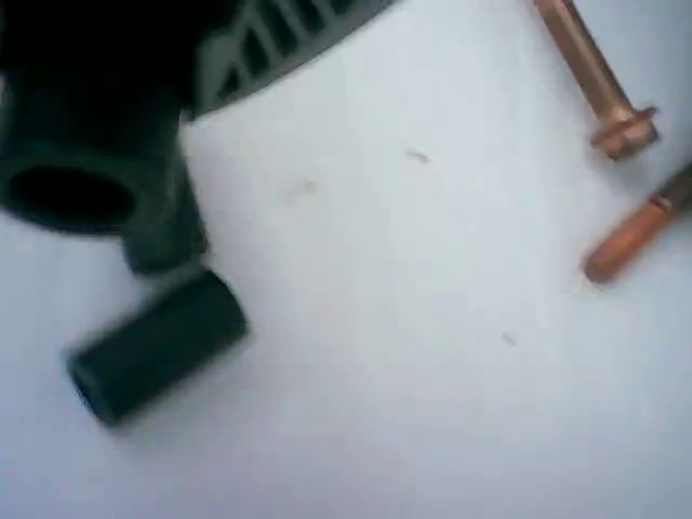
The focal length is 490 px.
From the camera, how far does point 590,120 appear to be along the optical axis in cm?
21.9

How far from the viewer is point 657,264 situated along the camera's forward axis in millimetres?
222

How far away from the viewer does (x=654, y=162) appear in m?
0.217

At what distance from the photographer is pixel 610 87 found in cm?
20.7

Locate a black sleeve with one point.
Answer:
(160,346)

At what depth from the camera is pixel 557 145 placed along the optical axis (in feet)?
0.732

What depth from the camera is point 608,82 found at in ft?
0.678

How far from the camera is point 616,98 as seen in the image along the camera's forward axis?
0.207 meters
